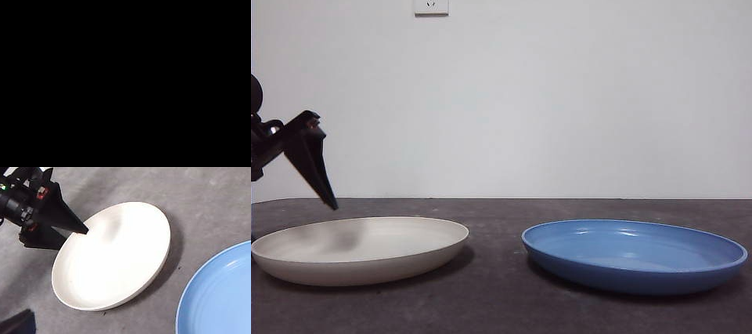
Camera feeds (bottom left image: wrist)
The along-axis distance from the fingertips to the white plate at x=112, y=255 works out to 38.8 centimeters.
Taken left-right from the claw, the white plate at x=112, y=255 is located 7.5 centimeters left.
